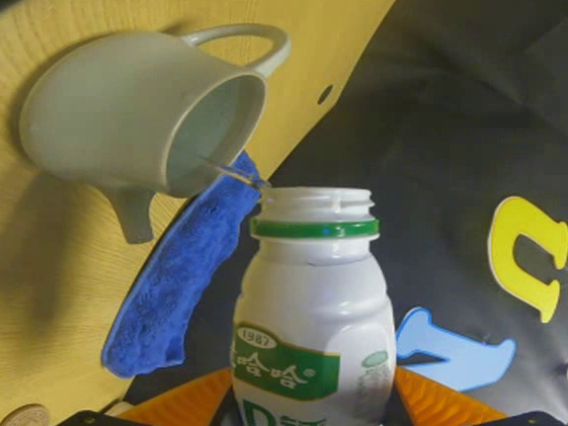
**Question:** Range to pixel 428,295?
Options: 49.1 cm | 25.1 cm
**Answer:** 49.1 cm

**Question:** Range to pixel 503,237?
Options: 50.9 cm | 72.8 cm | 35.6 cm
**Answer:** 50.9 cm

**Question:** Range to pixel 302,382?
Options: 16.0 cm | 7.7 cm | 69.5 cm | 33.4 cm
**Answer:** 7.7 cm

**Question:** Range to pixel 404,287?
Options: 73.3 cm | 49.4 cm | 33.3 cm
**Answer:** 49.4 cm

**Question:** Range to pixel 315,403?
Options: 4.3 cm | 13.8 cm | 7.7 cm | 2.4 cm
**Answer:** 7.7 cm

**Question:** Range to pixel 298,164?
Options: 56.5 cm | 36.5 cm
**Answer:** 56.5 cm

